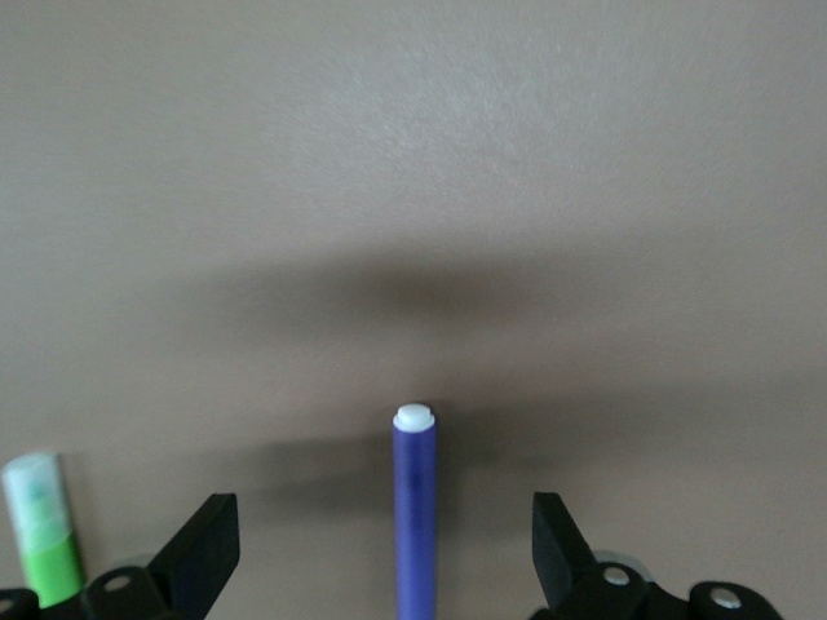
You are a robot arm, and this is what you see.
Is there more horizontal room between the green pen at (41, 522) and the left edge of the photo than between it and the right edge? no
If a sideways scanning beam hits the green pen at (41, 522) after the purple pen at (415, 425), is it travelling toward the left or right? left
